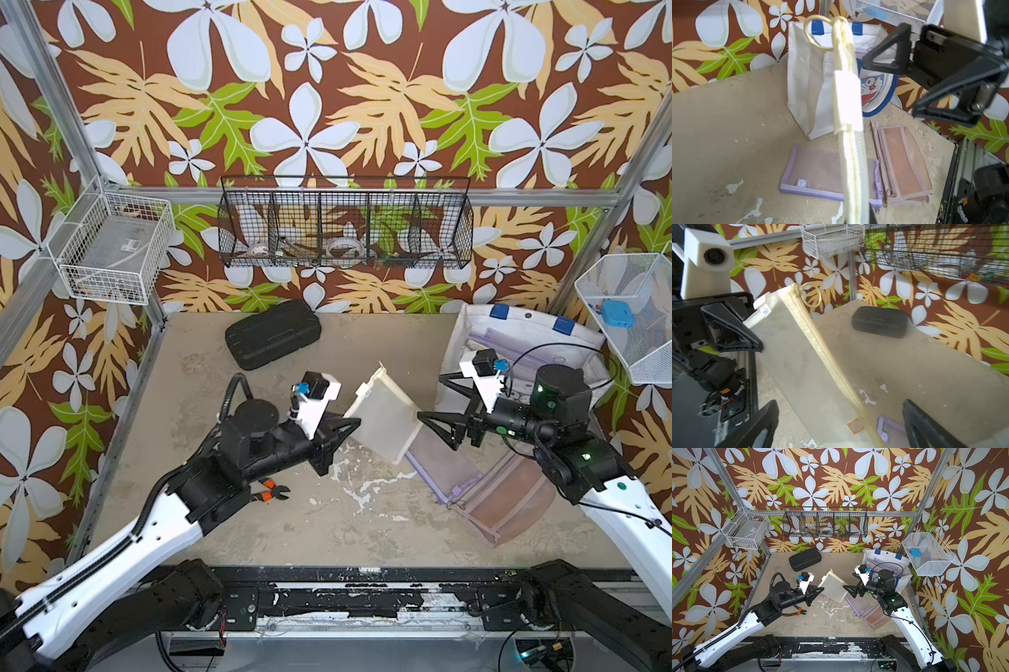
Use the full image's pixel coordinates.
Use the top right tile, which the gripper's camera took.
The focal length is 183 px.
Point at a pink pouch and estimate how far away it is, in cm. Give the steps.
Pixel: (902, 165)
Endpoints: (894, 127), (912, 204)
Apparent size = √((912 - 894)² + (204 - 127)²) = 79 px
True size ≈ 20.9 cm
Distance = focal length · true size / apparent size = 183 · 20.9 / 79 = 48.4 cm
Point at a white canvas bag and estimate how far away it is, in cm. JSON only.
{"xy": [808, 89], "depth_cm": 46.7}
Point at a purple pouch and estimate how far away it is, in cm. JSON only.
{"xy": [817, 170], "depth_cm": 43.1}
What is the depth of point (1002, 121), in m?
0.597
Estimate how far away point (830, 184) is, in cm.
41.5
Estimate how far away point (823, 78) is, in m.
0.391
